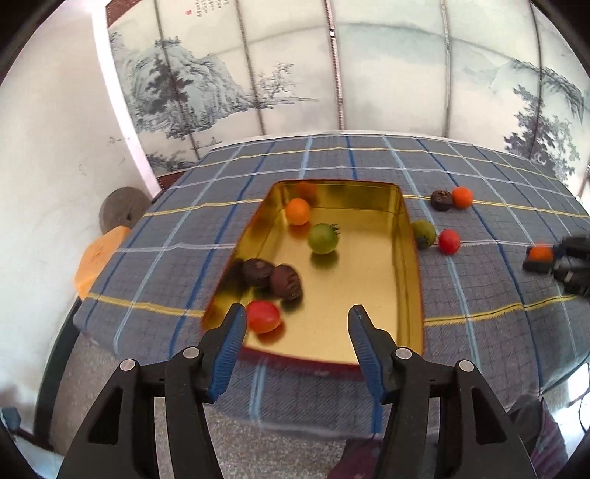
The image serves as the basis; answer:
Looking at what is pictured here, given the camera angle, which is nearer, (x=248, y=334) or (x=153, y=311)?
(x=248, y=334)

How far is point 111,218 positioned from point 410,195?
5.423ft

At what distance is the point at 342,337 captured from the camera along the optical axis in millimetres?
196

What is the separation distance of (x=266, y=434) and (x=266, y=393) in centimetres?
4.1

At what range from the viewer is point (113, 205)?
3.788 ft

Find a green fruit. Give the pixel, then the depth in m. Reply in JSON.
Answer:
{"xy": [323, 238], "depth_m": 0.250}

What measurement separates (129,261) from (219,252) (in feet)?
0.609

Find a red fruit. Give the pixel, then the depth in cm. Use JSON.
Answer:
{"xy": [449, 241], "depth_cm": 22.6}

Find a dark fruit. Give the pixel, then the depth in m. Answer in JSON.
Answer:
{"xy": [441, 200], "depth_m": 0.290}

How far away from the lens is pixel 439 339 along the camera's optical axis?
172 mm

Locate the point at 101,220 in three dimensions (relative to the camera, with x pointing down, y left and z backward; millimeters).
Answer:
(-192, 1280, -1081)

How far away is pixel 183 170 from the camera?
1.431 m

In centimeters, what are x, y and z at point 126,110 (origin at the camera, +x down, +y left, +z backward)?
(-100.1, 121.5, -104.9)

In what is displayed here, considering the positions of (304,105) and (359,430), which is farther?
(304,105)

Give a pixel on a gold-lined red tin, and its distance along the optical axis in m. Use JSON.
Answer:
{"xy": [401, 279], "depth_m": 0.226}

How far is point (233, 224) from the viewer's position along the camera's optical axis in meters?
0.341

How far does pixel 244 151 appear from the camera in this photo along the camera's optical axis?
1.923 feet

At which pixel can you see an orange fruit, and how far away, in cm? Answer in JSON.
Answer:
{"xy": [462, 196], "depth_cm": 27.9}

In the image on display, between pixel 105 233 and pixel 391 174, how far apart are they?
5.326 ft

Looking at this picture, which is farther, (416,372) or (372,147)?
(372,147)

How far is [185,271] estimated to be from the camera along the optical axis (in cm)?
28.4

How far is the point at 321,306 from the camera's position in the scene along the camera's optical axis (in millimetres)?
222
